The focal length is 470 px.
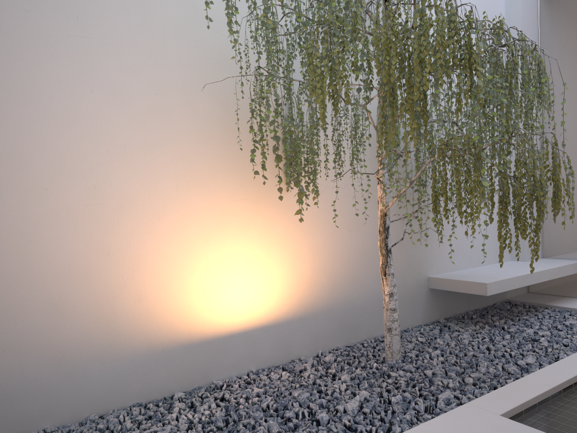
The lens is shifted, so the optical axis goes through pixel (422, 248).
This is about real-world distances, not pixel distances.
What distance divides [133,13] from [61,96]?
2.00ft

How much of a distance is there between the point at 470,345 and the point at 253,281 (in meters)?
1.60

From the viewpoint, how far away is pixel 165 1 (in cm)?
275

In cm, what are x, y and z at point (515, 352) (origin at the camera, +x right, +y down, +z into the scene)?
(66, 71, 324)

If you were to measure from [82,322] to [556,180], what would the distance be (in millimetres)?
2676

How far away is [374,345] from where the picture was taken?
12.0 feet

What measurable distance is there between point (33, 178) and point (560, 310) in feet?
12.9

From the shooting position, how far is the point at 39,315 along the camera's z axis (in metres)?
2.43

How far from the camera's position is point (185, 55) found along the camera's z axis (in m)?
2.83

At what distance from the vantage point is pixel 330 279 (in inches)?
140

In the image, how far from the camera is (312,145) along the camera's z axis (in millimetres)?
2465

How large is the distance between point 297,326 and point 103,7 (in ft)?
7.23

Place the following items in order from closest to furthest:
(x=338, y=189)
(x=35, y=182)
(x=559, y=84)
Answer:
(x=35, y=182) < (x=338, y=189) < (x=559, y=84)

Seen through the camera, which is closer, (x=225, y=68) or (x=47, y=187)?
(x=47, y=187)

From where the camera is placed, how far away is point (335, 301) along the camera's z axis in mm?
3584

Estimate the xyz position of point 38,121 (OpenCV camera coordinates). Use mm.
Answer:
(-1951, -641, 2393)

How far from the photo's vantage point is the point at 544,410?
7.85 feet

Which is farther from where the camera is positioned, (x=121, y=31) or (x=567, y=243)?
(x=567, y=243)

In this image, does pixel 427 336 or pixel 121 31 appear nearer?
pixel 121 31

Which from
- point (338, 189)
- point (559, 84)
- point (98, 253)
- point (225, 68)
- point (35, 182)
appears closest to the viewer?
point (35, 182)

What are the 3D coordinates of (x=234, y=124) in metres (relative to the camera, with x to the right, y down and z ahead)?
(-1.21, -0.80, 3.04)

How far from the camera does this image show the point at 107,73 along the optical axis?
2.58m

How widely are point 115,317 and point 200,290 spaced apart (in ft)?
1.53
